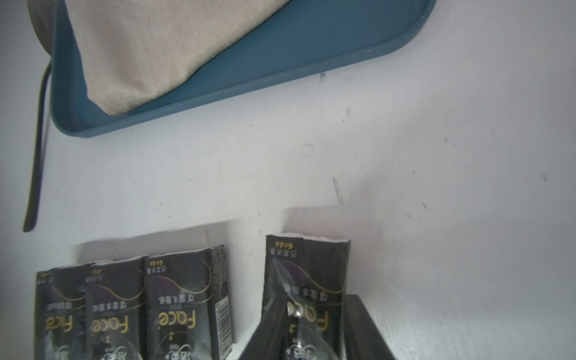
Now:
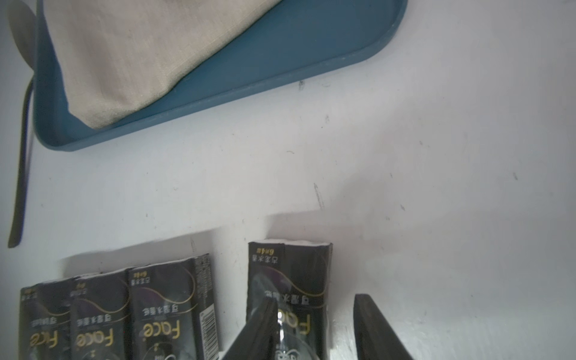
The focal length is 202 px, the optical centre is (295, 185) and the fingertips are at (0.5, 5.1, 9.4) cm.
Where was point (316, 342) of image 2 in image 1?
[334, 339]
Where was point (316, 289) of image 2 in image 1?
[335, 285]
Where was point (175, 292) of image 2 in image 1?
[191, 281]
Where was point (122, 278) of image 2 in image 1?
[138, 266]
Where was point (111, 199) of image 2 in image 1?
[125, 187]
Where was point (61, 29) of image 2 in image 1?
[80, 13]
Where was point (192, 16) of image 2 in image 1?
[213, 4]
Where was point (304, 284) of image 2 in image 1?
[323, 280]
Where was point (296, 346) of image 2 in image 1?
[313, 341]
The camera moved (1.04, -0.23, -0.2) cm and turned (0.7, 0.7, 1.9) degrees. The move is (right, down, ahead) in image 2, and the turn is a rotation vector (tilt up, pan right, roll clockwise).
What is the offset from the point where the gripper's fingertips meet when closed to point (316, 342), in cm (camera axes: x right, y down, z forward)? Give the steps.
In image 1: (334, 339)
Lens distortion: small
With the camera's turn undone = (334, 339) rotated by (-0.7, -0.7, -1.9) degrees = (337, 341)
Shift in x = 337 - 316 = 21 px
Pixels from centre = 337 - 295 = 42 px
Depth = (focal length · move right - pixels from centre · move ahead) / shift = (202 · 1.04 - 42 · (-0.2)) / 21 = (210.08 - (-8.4)) / 21 = 218.48 / 21 = 10.4 cm
Right of the camera ≈ 1.1 cm
Down from the camera ≈ 7.6 cm
Offset = (right, down, depth) - fingertips = (1.1, 7.6, 10.4) - (0.5, 5.1, 9.4) = (0.6, 2.5, 1.0) cm
Between the fingers? no
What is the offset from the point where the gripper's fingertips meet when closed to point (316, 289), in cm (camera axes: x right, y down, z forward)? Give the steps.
In image 1: (335, 285)
Lens distortion: small
With the camera's turn undone = (335, 285) rotated by (-0.7, -0.7, -1.9) degrees = (336, 286)
Shift in x = 336 - 316 = 20 px
Pixels from centre = 336 - 295 = 41 px
Depth = (focal length · move right - pixels from centre · move ahead) / shift = (202 · 1.04 - 41 · (-0.2)) / 20 = (210.08 - (-8.2)) / 20 = 218.28 / 20 = 10.9 cm
Right of the camera ≈ 1.2 cm
Down from the camera ≈ 5.2 cm
Offset = (right, down, depth) - fingertips = (1.2, 5.2, 10.9) - (0.5, 5.1, 9.4) = (0.7, 0.1, 1.5) cm
Between the fingers? maybe
